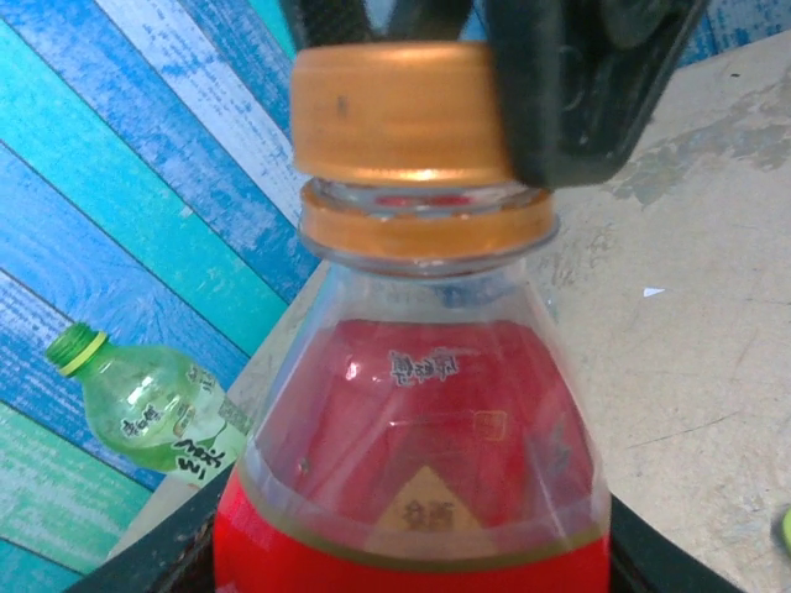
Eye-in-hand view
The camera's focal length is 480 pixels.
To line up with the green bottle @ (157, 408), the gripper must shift left.
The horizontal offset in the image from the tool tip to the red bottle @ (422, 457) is 0.1 in to the right.
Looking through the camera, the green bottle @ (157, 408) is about 10.6 in away.
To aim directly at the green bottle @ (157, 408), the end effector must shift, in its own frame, down.
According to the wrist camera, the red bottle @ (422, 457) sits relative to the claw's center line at 1.2 in up.
